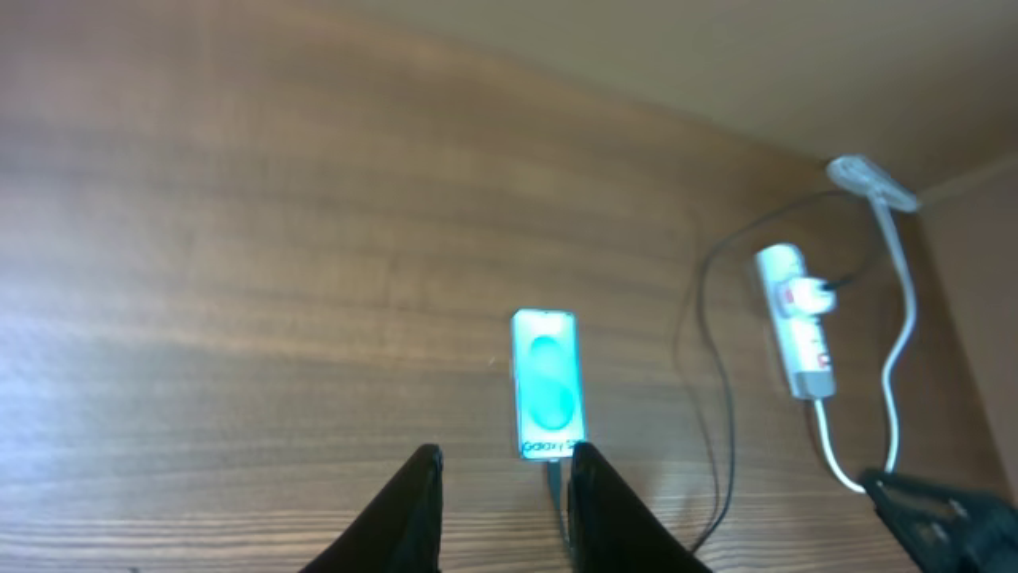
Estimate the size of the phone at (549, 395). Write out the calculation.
True span ≈ 14.4 cm
Edges: (544, 311), (553, 459)
Apparent span = √((553 - 544)² + (459 - 311)²) = 148 px
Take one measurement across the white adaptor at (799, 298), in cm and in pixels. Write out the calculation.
True span ≈ 20.6 cm
Edges: (785, 243), (826, 397)
Apparent span = √((826 - 785)² + (397 - 243)²) = 159 px
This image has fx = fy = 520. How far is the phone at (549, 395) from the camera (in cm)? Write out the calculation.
Distance from the camera = focal length × true span / apparent span = 520 × 14.4 / 148 = 50.6 cm
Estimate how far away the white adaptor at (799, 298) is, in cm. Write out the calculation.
Distance from the camera = focal length × true span / apparent span = 520 × 20.6 / 159 = 67.4 cm
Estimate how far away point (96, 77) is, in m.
0.43
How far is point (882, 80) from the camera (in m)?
0.68
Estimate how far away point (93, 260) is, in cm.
39.1
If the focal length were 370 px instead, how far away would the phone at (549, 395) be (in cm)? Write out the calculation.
Distance from the camera = focal length × true span / apparent span = 370 × 14.4 / 148 = 36.0 cm
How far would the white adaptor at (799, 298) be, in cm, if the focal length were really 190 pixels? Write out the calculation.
Distance from the camera = focal length × true span / apparent span = 190 × 20.6 / 159 = 24.6 cm
